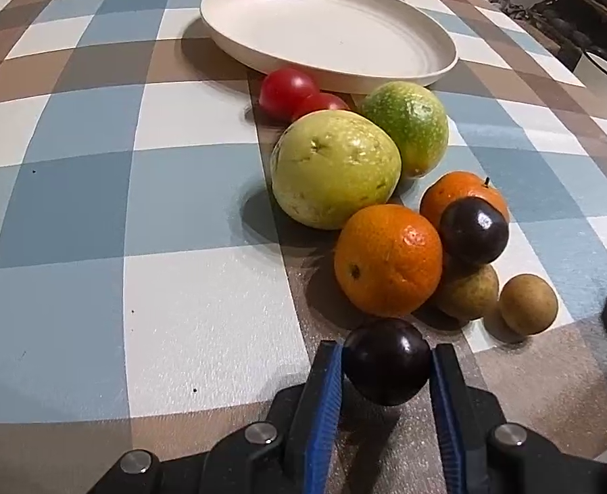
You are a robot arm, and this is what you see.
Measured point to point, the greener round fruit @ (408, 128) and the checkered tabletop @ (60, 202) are 189 millimetres apart.
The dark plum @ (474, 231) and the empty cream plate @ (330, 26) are 285 millimetres apart.
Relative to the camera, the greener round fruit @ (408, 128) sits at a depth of 201 millimetres.
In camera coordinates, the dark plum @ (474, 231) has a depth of 158 millimetres.
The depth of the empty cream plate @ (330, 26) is 354 millimetres.
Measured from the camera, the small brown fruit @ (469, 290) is 168 millimetres away.
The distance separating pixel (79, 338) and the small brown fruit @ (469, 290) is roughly 169 millimetres.
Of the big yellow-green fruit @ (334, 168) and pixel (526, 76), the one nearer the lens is the big yellow-green fruit @ (334, 168).
